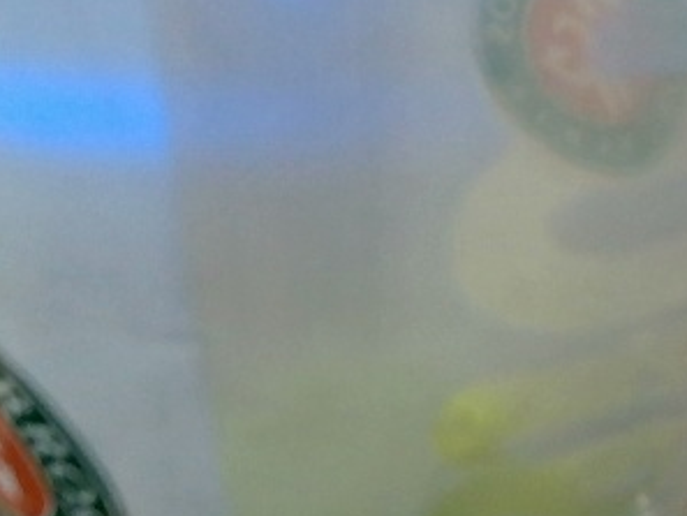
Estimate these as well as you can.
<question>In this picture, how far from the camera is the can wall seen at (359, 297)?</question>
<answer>I'd estimate 0.052 m.</answer>
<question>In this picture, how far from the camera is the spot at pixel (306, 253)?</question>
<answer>I'd estimate 0.050 m.</answer>
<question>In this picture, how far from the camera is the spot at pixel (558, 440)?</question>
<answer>I'd estimate 0.060 m.</answer>
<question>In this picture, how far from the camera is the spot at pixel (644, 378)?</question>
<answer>I'd estimate 0.083 m.</answer>
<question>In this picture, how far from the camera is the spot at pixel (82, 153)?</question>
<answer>I'd estimate 0.048 m.</answer>
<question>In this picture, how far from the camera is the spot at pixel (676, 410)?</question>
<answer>I'd estimate 0.096 m.</answer>
